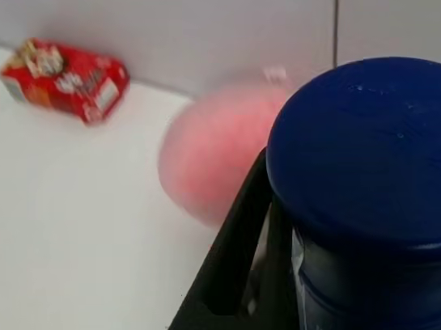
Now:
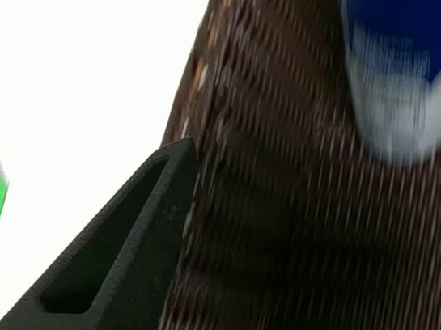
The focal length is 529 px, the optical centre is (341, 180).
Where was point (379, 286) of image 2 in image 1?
out of view
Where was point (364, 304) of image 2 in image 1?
out of view
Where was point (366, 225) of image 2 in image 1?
out of view
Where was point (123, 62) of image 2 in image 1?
out of view
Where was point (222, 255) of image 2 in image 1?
out of view
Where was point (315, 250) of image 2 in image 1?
out of view
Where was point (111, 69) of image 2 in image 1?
out of view
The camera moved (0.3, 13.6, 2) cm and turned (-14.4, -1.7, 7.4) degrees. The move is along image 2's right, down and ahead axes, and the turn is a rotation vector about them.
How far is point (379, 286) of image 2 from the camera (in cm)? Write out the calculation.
Match in image 1: out of view, so can't triangulate
Depth by eye ≈ 28.9 cm
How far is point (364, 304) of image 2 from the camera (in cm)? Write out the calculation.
Match in image 1: out of view, so can't triangulate
Depth by eye ≈ 28.6 cm
